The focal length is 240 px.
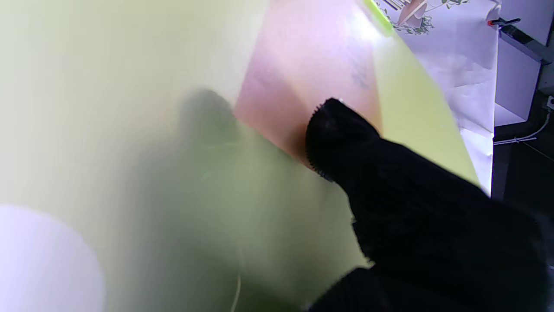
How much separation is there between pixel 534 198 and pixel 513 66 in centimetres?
103.0

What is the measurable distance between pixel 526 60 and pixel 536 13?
0.33 m

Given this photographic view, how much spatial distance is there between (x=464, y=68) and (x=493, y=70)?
0.412 ft

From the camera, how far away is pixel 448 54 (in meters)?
0.88

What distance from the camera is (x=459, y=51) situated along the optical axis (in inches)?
35.03

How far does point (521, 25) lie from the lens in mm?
1640

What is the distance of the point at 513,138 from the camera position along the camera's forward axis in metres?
1.79

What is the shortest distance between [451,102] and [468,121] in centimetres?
8.7

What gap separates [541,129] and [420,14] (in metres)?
1.71

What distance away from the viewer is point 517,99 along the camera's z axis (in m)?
1.65

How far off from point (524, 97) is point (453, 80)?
145.0cm

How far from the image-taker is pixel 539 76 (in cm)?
170.3

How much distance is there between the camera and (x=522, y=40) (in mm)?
1679

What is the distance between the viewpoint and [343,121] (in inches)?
3.17

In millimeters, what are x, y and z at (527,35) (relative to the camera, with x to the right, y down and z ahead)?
(1873, -900, 1680)

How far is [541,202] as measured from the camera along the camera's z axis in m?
1.80

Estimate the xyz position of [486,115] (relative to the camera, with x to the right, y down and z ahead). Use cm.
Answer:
(77.7, -15.7, 84.3)

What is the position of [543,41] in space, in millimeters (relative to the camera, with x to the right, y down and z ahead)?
(1991, -860, 1675)
